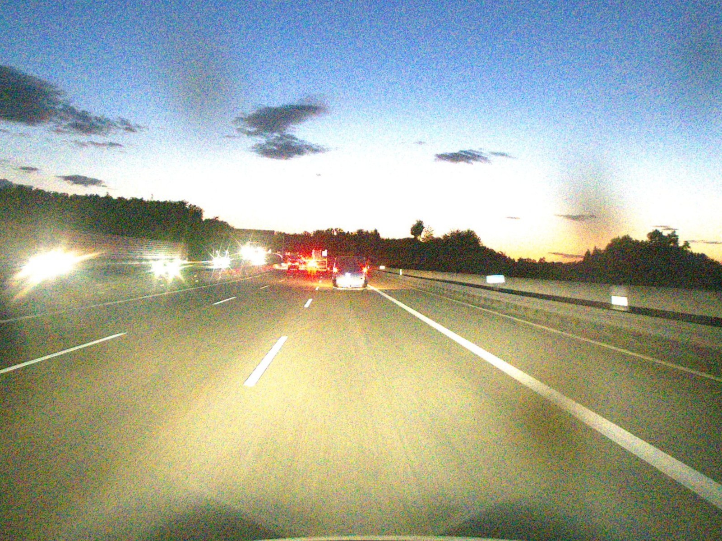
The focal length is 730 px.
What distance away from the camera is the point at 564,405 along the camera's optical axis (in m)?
8.29

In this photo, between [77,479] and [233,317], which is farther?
[233,317]

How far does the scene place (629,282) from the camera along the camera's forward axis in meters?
18.5

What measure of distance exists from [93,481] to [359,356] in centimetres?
762

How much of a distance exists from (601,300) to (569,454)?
15.0 meters

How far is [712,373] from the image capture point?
35.7 feet

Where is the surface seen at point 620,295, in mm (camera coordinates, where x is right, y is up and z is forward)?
(5776, -542, 16242)

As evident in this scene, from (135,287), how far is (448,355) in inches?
970

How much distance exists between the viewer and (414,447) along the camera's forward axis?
624cm

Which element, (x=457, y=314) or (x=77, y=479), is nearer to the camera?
(x=77, y=479)

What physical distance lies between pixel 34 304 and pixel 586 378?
1815 centimetres

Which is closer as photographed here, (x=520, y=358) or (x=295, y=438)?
(x=295, y=438)

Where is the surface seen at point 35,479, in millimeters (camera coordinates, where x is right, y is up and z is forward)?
(-2281, -1395, 5107)

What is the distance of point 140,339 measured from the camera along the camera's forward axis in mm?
14595

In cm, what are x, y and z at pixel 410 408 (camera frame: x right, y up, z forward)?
(55, -144, 797)

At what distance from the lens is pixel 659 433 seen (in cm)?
693

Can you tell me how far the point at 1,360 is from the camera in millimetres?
11101

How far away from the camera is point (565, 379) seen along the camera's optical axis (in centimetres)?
1026

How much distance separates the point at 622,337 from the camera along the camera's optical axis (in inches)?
623

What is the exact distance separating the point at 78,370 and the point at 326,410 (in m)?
4.36

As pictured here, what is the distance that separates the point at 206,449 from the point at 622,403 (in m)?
4.99

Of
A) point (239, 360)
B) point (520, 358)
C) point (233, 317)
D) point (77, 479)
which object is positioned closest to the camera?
point (77, 479)

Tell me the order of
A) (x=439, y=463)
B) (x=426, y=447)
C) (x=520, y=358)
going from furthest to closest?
(x=520, y=358)
(x=426, y=447)
(x=439, y=463)
